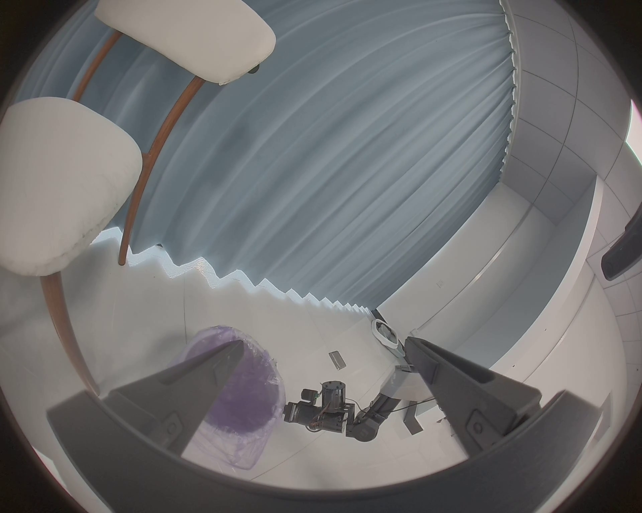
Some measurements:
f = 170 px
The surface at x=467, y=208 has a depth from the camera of 63 inches.
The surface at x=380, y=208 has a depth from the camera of 37 inches.
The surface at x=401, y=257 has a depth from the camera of 60 inches.
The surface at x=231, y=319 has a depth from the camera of 26 inches.
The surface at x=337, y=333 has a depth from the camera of 48 inches.
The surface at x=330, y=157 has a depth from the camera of 24 inches.
